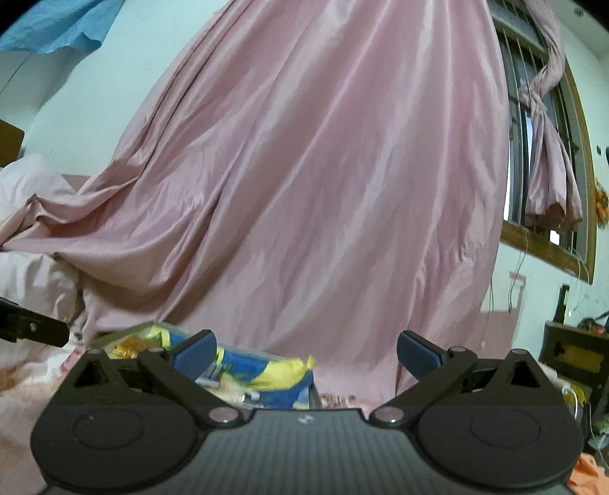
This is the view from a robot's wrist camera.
### what is distance of the point at <262, 241> to the camera
A. 35 cm
B. 67 cm
B.

### Give me the range from the camera to the point at <433, 191>.
A. 102 cm
B. 71 cm
C. 146 cm
D. 209 cm
B.

### The point at <84, 331> closer than the point at <302, 291>?
A. No
B. Yes
B.

### Estimate the camera's range to the point at <199, 313>.
A. 62 cm
B. 36 cm
A.

